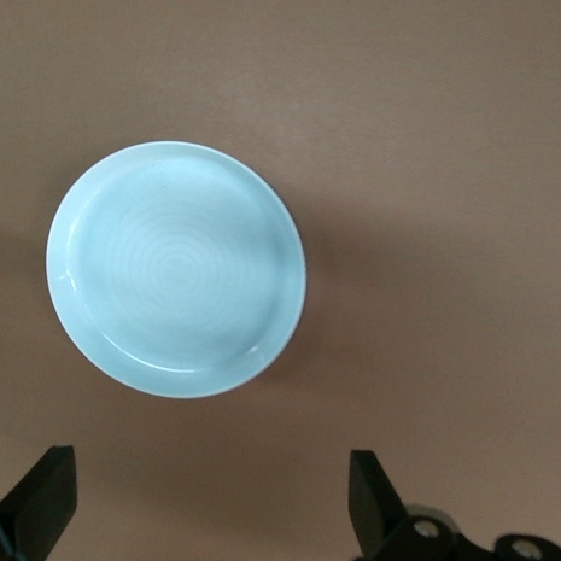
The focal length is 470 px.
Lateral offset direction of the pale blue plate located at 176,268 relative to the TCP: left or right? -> left
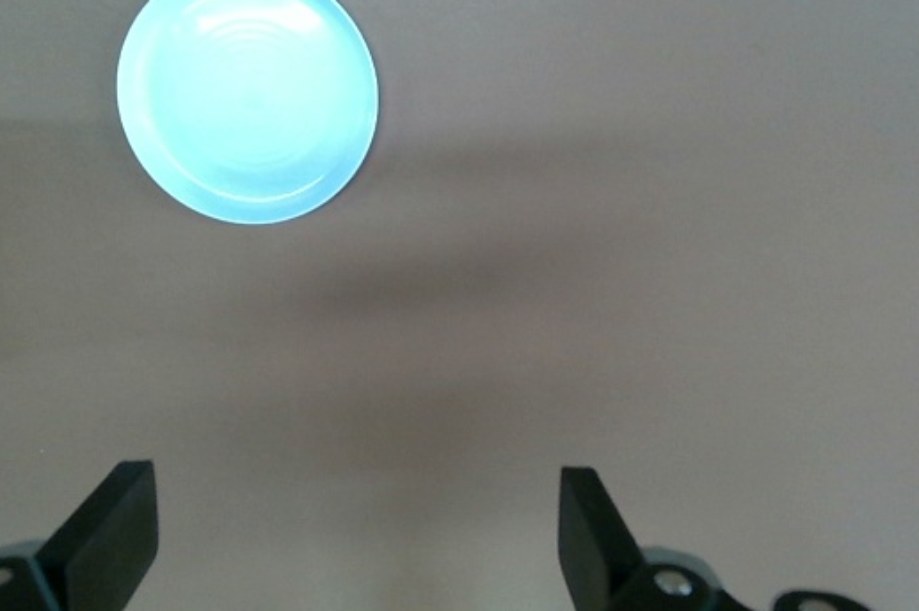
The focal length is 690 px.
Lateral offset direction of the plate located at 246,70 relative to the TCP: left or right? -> left
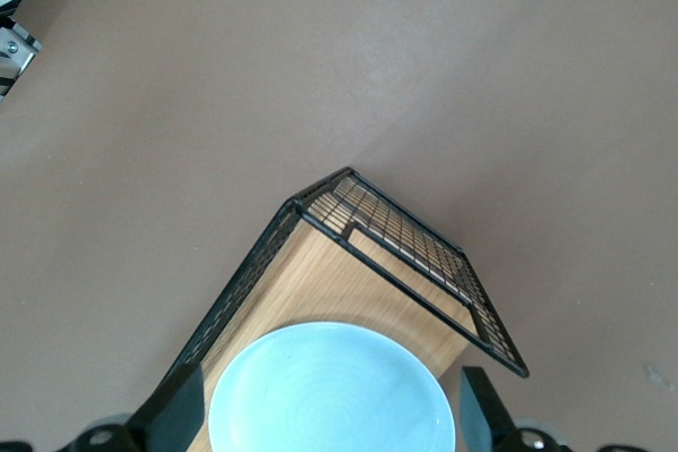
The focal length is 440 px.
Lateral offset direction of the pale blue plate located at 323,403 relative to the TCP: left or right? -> left
